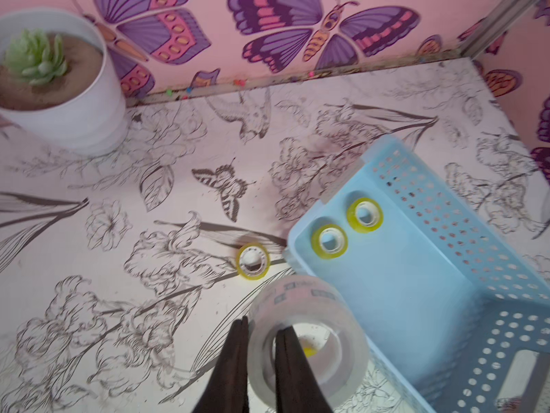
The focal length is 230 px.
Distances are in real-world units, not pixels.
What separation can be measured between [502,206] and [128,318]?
1.955ft

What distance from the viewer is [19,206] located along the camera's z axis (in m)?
0.279

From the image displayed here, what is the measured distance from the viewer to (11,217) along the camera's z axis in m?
0.274

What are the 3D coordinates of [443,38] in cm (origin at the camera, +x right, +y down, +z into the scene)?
(34.1, -31.9, 48.2)

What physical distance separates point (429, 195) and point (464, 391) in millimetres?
233

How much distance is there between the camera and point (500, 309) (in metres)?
0.341

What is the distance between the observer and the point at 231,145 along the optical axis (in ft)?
1.171

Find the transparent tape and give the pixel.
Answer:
[301, 300]

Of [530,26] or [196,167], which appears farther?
[530,26]

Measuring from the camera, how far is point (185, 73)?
1.189 ft

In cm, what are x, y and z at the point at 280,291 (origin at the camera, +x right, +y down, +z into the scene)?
(0.2, 3.2, 9.4)

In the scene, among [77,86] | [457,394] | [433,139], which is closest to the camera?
[77,86]

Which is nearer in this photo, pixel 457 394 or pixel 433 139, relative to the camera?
pixel 457 394

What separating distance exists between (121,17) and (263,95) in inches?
8.34

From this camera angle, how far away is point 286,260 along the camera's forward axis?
1.013 ft

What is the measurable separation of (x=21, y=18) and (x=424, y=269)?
0.573 meters

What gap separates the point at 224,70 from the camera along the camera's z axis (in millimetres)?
379

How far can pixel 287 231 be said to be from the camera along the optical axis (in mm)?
335
